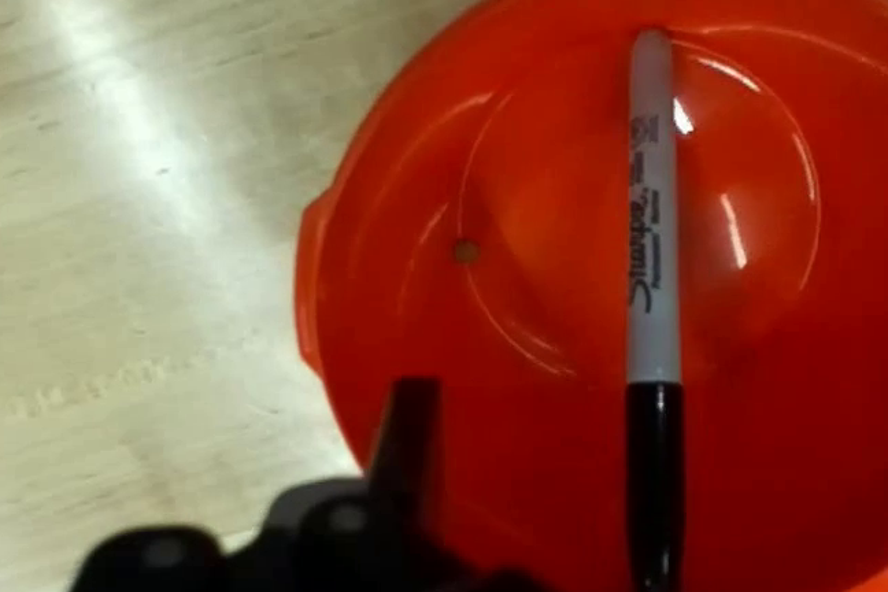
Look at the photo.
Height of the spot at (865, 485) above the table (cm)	6.2
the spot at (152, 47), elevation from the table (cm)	0.0
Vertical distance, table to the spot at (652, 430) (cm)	6.5
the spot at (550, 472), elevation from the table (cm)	3.8
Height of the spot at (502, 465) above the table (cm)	4.3
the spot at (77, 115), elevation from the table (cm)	0.0
